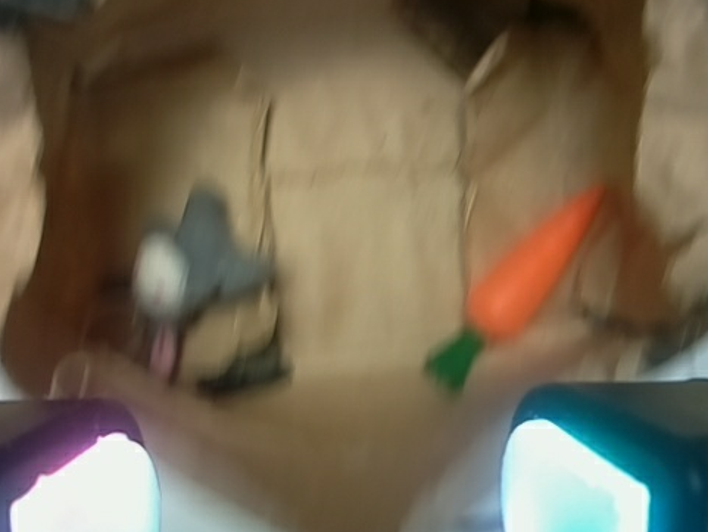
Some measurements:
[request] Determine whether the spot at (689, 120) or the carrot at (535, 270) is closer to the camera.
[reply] The spot at (689, 120)
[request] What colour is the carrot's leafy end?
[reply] Green.
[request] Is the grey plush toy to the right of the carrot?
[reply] No, it's to the left.
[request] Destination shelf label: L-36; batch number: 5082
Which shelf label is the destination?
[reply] L-36
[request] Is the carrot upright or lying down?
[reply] The carrot is lying down.
